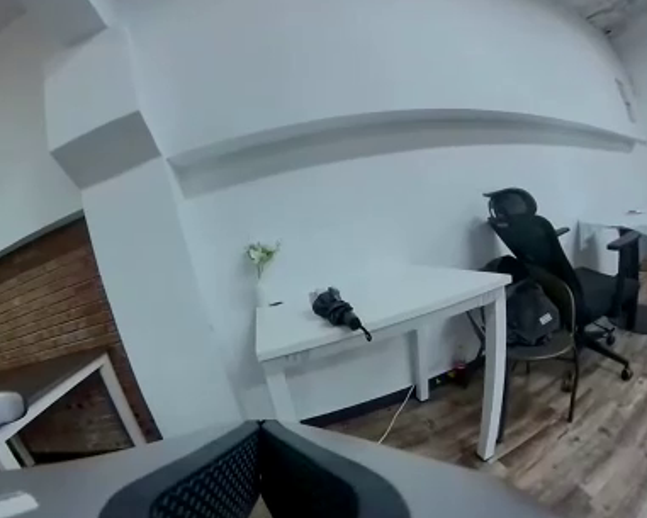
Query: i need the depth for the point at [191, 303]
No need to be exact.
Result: 89 cm
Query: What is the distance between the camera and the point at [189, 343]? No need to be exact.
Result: 89 cm
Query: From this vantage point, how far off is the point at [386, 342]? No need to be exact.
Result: 128 cm
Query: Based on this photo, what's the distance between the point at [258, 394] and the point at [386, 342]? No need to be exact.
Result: 70 cm
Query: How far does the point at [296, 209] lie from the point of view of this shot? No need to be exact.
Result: 118 cm
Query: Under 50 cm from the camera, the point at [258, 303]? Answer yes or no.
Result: no
